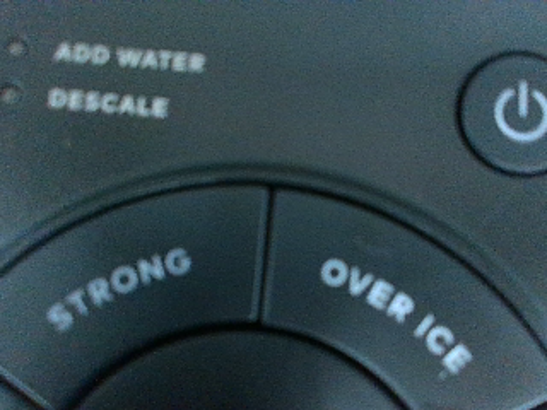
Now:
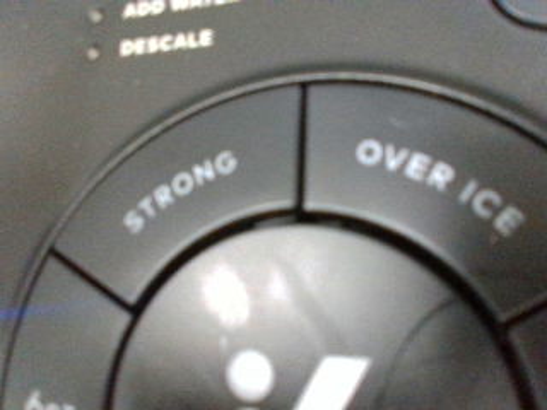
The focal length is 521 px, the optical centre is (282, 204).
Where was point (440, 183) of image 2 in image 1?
[399, 314]
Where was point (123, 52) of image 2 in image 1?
[53, 102]
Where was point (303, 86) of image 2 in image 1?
[271, 188]
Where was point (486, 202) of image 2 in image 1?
[439, 339]
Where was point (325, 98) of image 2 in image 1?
[294, 205]
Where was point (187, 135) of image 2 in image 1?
[132, 222]
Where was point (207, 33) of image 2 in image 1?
[162, 102]
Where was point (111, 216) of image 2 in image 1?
[32, 306]
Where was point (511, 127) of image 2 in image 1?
[467, 267]
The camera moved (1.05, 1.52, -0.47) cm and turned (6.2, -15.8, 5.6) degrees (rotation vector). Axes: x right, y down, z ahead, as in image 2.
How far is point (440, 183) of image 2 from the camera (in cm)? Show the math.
Match in image 1: (399, 314)
Lens distortion: small
With the camera's turn undone = (399, 314) rotated by (-6.2, 15.8, -5.6) degrees = (586, 370)
Shift in y = 370 - 183 = 187 px
Pixels from centre = 370 - 204 = 166 px
Depth = (focal length × move down - pixels from centre × move ahead) / shift = (521 × 1.52 - 166 × (-0.47)) / 187 = (791.92 - (-78.02)) / 187 = 869.94 / 187 = 4.7 cm
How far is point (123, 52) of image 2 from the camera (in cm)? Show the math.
Match in image 1: (53, 102)
Lens distortion: small
With the camera's turn undone = (53, 102) rotated by (-6.2, 15.8, -5.6) degrees = (206, 179)
Shift in y = 179 - 52 = 127 px
Pixels from centre = 179 - 204 = -25 px
Depth = (focal length × move down - pixels from centre × move ahead) / shift = (521 × 1.52 - (-25) × (-0.47)) / 127 = (791.92 - 11.75) / 127 = 780.17 / 127 = 6.1 cm
